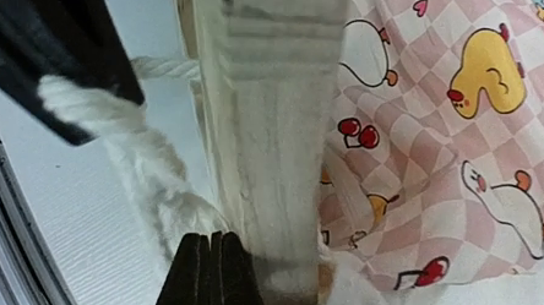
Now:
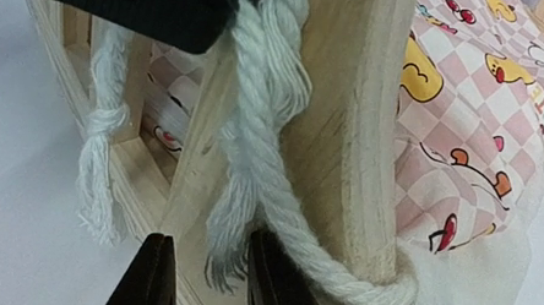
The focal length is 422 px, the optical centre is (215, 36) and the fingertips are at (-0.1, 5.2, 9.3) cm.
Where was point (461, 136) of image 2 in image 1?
[530, 159]
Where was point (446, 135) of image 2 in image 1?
[515, 153]
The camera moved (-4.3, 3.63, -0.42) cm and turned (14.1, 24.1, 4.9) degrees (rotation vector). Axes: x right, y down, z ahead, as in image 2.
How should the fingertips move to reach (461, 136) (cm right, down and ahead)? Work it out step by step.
Same point in image 1: (530, 159)
Lens distortion: too large to triangulate
Estimated depth ≈ 17.2 cm
Right of the camera ≈ 11.6 cm
Down from the camera ≈ 4.7 cm
Offset = (right, down, depth) - fingertips = (11.6, 4.7, 17.2) - (-0.1, 5.2, 9.3) = (11.7, -0.5, 7.9) cm
Between the fingers? no
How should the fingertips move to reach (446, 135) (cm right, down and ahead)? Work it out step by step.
Same point in image 1: (515, 153)
Lens distortion: too large to triangulate
Estimated depth ≈ 17.5 cm
Right of the camera ≈ 10.9 cm
Down from the camera ≈ 4.7 cm
Offset = (right, down, depth) - fingertips = (10.9, 4.7, 17.5) - (-0.1, 5.2, 9.3) = (11.0, -0.5, 8.2) cm
Between the fingers? no
